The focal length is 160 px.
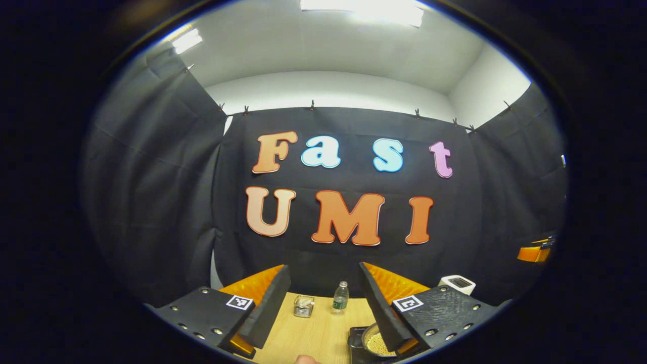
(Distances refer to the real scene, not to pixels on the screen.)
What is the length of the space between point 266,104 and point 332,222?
1209 mm

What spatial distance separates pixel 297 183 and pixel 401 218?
599 mm

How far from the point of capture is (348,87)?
116.4 centimetres

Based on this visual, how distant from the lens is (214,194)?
0.862m

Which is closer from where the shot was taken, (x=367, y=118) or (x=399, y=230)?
(x=399, y=230)

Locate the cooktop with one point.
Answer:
(355, 337)

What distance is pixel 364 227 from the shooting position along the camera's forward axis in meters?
0.782

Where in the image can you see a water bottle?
[340, 298]

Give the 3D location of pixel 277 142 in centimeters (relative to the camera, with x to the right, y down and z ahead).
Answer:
(-28.5, -30.6, 95.0)

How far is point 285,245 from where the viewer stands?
851 mm

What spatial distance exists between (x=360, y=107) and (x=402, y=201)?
816 millimetres

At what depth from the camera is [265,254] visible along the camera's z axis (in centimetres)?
85.1

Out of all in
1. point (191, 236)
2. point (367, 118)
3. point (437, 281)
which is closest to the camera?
point (437, 281)

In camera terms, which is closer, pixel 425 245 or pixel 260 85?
pixel 425 245

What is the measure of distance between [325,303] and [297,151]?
975 mm

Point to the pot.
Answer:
(376, 343)

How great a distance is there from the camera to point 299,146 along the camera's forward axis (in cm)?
94.2

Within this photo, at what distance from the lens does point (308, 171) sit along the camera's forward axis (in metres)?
0.914

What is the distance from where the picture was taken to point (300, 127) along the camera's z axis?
3.172ft

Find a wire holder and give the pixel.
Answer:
[303,306]

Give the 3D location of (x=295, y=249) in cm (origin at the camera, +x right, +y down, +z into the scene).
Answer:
(-15.7, 41.0, 83.7)
